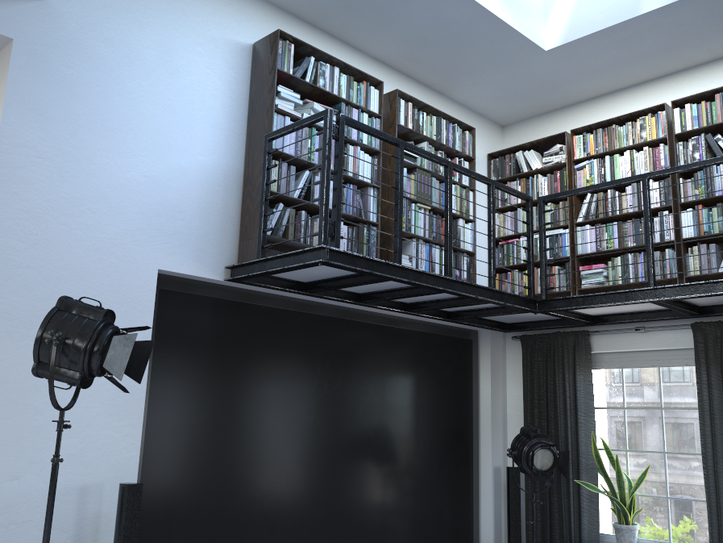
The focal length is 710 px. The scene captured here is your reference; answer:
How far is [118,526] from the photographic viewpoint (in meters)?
3.76

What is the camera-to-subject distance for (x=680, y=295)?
4.74 m

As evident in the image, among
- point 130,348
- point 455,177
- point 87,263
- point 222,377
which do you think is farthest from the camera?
point 455,177

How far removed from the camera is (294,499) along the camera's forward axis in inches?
195

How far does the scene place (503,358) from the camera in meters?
6.70

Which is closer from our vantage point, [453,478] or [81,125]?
[81,125]

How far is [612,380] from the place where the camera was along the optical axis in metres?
6.10

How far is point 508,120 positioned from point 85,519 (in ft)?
17.0

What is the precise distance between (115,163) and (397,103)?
7.67ft

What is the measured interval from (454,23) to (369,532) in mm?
3881

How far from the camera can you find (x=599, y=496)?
19.8 ft

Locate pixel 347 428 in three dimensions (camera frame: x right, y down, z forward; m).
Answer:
(-0.10, 1.17, 5.37)

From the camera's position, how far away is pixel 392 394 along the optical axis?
18.9 feet

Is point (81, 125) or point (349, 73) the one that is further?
point (349, 73)

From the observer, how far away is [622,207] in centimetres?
585

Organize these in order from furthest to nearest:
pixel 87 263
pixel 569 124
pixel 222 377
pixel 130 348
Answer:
pixel 569 124, pixel 222 377, pixel 87 263, pixel 130 348

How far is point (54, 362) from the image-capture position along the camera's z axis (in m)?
3.10

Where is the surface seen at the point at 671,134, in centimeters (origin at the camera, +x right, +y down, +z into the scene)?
(250, -111, 569)

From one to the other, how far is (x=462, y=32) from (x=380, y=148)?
1.12 meters

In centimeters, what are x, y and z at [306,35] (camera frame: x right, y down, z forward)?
(-42, -180, 541)

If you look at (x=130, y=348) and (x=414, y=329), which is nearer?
(x=130, y=348)

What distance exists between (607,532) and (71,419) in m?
4.36

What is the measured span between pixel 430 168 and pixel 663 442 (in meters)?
2.89
